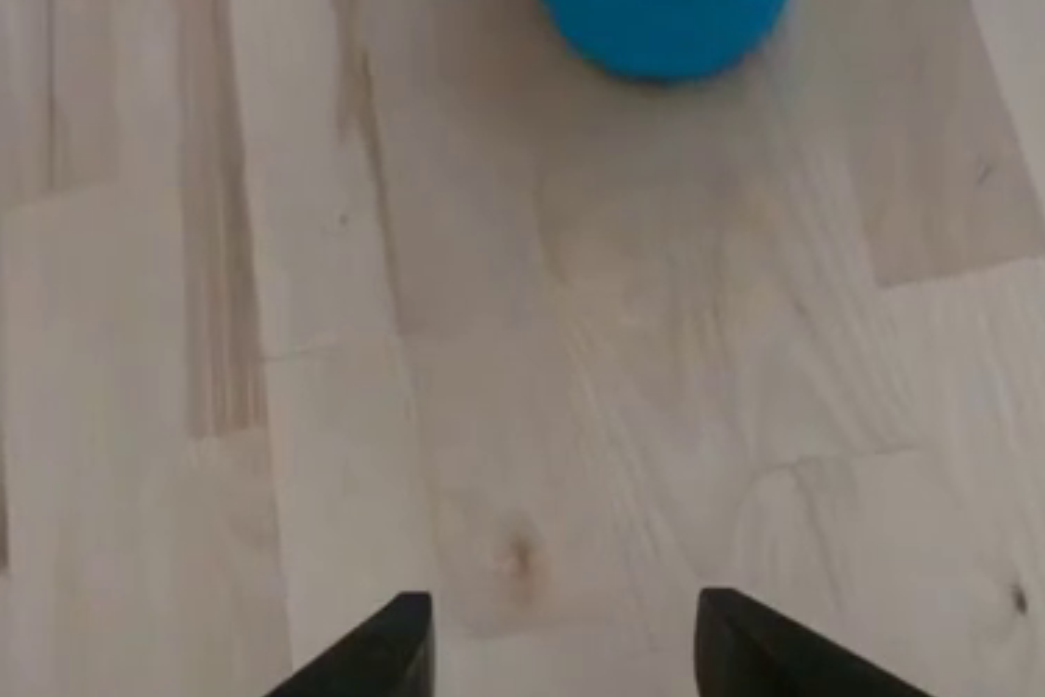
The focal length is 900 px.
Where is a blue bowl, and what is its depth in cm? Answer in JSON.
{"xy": [667, 29], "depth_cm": 24.9}
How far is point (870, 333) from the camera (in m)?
0.254
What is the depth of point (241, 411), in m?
0.286
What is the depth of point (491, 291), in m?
0.279
